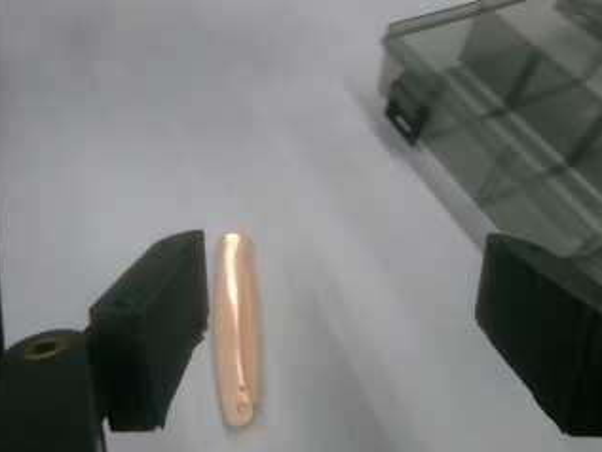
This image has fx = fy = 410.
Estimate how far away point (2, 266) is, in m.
0.18
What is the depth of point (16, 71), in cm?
25.4
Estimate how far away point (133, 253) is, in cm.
19.0
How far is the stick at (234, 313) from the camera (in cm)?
17.0
